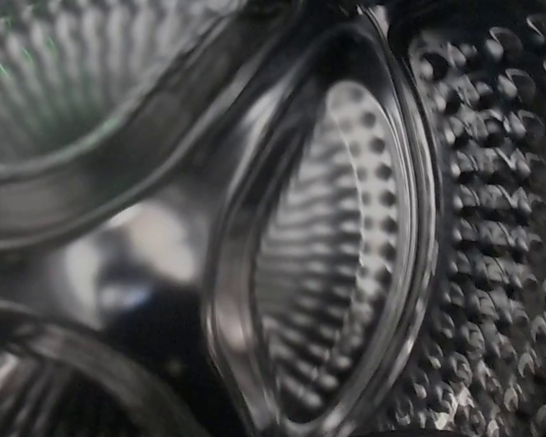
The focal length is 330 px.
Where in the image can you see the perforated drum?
(484,151)

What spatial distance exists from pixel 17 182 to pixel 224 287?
130 mm

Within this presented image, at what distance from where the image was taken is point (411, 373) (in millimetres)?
269

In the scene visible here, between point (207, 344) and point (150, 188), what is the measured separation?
96 millimetres

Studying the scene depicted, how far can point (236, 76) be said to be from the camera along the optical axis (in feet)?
0.679

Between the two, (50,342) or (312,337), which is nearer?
(50,342)

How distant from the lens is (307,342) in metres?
0.254

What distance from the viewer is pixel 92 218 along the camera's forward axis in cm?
15.6

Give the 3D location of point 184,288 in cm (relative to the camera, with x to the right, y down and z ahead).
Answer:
(-4.9, 3.8, 17.6)

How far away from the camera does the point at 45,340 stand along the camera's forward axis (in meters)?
0.153

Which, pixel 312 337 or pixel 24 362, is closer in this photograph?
pixel 24 362

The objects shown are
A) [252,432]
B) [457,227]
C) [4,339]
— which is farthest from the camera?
[457,227]

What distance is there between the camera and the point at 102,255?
0.160 m

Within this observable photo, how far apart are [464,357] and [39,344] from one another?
1.031ft

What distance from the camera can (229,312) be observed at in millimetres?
191

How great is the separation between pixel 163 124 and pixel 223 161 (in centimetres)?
3.9

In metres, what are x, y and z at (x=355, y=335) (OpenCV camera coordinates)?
(0.075, 0.098, 0.275)

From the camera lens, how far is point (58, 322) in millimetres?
154
